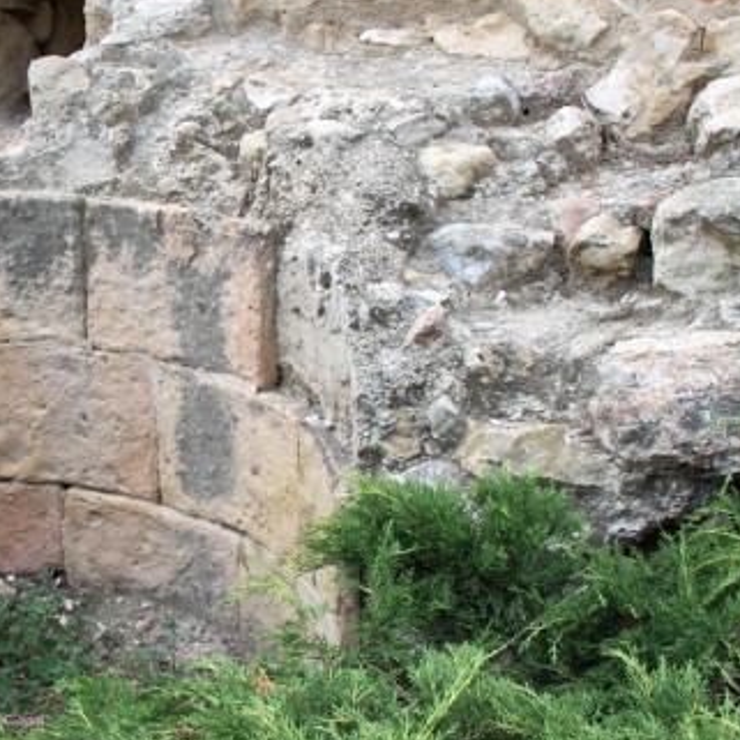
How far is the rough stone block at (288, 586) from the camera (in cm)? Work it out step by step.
Edge pixels: (228, 592), (352, 617)
True size ≈ 28.9 cm
Size in pixels = √((352 - 228)² + (617 - 592)²) = 126 px
Focal length ≈ 1700 px
Depth = focal length · true size / size in pixels = 1700 · 28.9 / 126 = 389.9 cm
